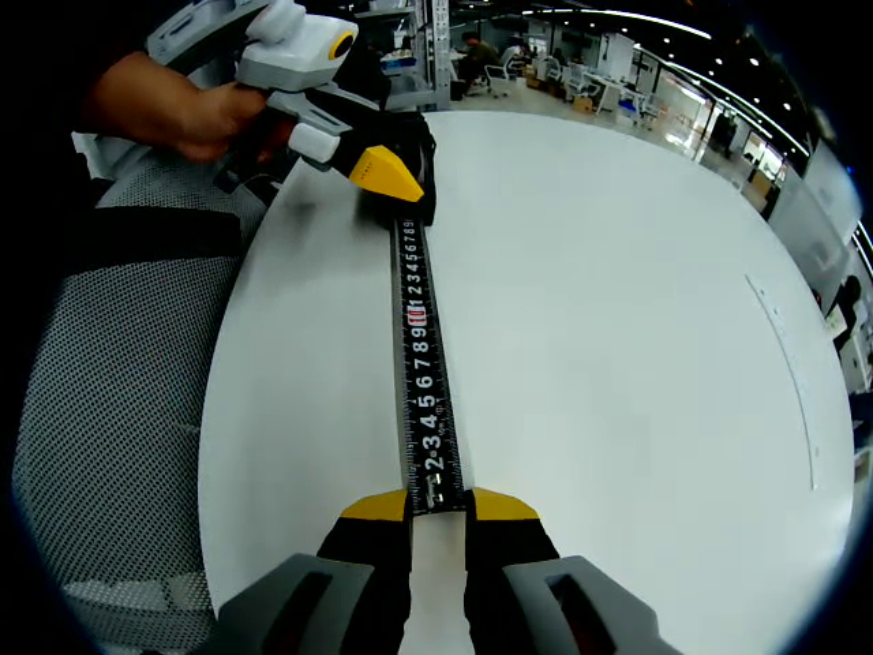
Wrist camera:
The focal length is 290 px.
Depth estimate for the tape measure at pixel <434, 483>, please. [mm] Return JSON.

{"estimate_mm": 108}

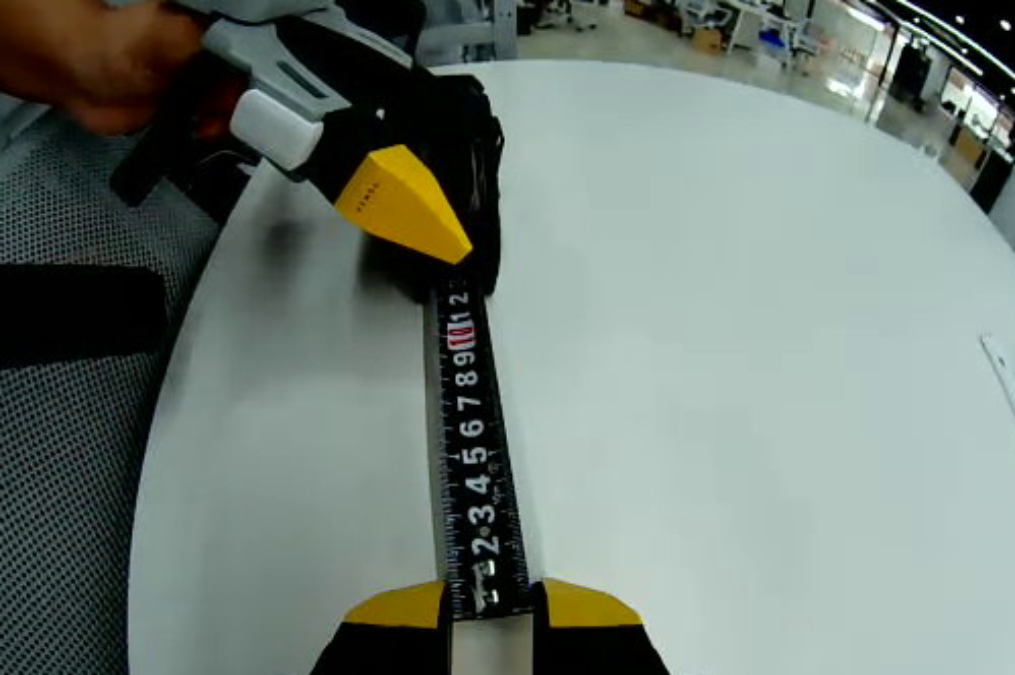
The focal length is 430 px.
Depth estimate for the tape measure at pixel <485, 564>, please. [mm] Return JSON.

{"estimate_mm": 110}

